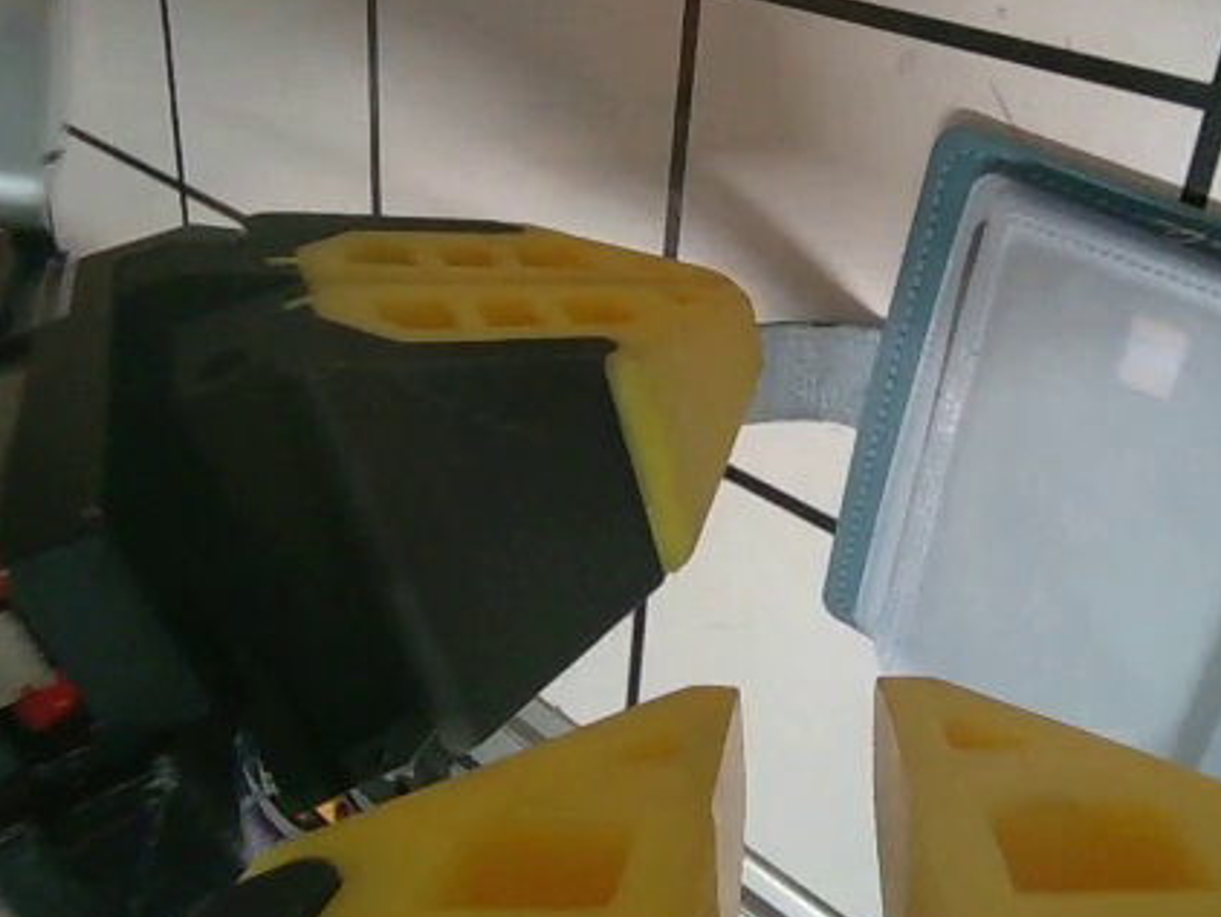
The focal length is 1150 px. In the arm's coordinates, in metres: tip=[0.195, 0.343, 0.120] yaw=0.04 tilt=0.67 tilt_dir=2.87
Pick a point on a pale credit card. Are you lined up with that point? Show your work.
Pale credit card: pixel (1132, 458)
Spot straight below the gripper: (1205, 406)
Gap right in the picture ≈ -0.010 m
Gap up in the picture ≈ -0.012 m
Picture right, in the arm's axes = (cos(yaw), sin(yaw)) = (cos(0.04), sin(0.04)) = (0.999, 0.040)
Picture up, in the arm's axes = (-sin(yaw), cos(yaw)) = (-0.040, 0.999)
Move = gap right × picture right + gap up × picture up = -0.010 × (0.999, 0.040) + (-0.012) × (-0.040, 0.999) = (-0.010, -0.012) m
Target = tip + move = (0.195, 0.343) + (-0.010, -0.012) = (0.185, 0.331) m
Distance to move = √((-0.010)² + (-0.012)²) = 0.016 m
Lined up (within 0.02 m)? 0.016 < 0.02, so yes
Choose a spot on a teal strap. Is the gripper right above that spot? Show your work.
Teal strap: pixel (808, 374)
Spot straight below the gripper: (1205, 406)
Gap right in the picture ≈ -0.079 m
Gap up in the picture ≈ -0.012 m (measured parallel to the ground, though from here the point appears above the landing spot)
Picture right, in the arm's axes = (cos(yaw), sin(yaw)) = (cos(0.04), sin(0.04)) = (0.999, 0.040)
Picture up, in the arm's axes = (-sin(yaw), cos(yaw)) = (-0.040, 0.999)
Move = gap right × picture right + gap up × picture up = -0.079 × (0.999, 0.040) + (-0.012) × (-0.040, 0.999) = (-0.078, -0.015) m
Target = tip + move = (0.195, 0.343) + (-0.078, -0.015) = (0.117, 0.328) m
Distance to move = √((-0.078)² + (-0.015)²) = 0.079 m
Lined up (within 0.02 m)? 0.079 ≥ 0.02, so no
